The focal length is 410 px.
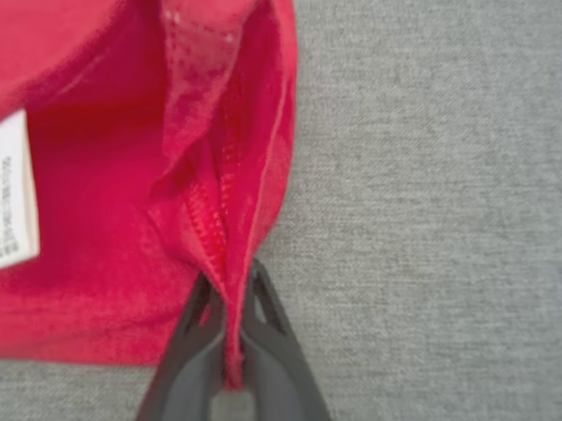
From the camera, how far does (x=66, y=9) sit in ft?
0.449

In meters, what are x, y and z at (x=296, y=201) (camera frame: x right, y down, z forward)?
(0.004, -0.002, 0.115)

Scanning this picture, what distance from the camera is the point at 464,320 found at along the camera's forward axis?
0.348 feet

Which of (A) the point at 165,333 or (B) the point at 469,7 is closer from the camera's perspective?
(A) the point at 165,333

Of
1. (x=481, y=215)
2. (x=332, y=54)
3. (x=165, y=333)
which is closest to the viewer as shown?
(x=165, y=333)

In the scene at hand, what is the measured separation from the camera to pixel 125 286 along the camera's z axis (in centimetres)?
9.9

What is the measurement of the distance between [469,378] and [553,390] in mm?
19

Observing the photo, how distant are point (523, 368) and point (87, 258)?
0.110 m

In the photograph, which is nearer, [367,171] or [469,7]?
[367,171]

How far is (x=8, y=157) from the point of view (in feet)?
0.271

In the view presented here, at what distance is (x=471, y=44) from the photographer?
0.145 metres

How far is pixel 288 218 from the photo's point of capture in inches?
4.43

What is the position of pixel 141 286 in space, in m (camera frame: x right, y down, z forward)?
(-0.035, 0.019, 0.099)

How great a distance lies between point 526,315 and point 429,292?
2.3 cm

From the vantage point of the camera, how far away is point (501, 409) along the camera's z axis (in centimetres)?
9.9

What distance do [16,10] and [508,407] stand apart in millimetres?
188

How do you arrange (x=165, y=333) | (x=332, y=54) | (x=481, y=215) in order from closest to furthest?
(x=165, y=333)
(x=481, y=215)
(x=332, y=54)

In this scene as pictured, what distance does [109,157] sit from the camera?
0.356 feet

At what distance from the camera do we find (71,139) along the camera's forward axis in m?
0.107

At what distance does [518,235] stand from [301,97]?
0.229 feet

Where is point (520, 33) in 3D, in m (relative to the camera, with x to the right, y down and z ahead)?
(0.077, -0.058, 0.149)

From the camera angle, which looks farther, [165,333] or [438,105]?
[438,105]
